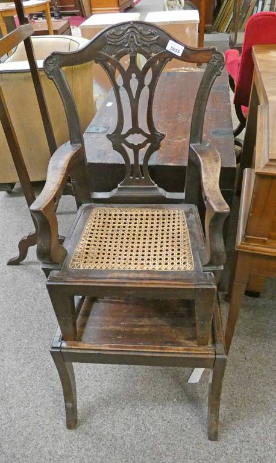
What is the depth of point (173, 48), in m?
0.883
